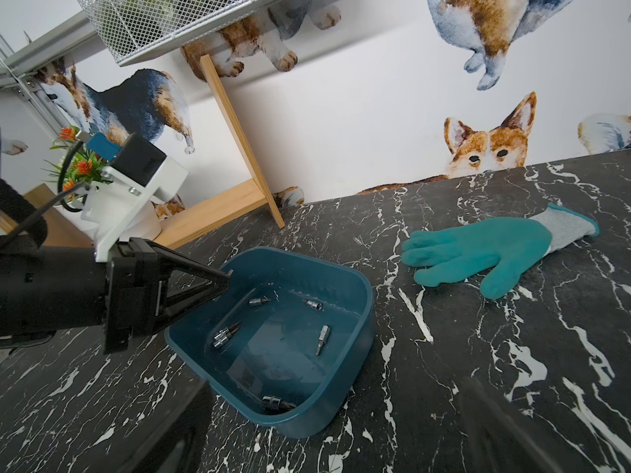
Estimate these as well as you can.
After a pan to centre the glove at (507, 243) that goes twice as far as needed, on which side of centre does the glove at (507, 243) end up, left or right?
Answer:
left
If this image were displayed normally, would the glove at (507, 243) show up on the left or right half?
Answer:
right
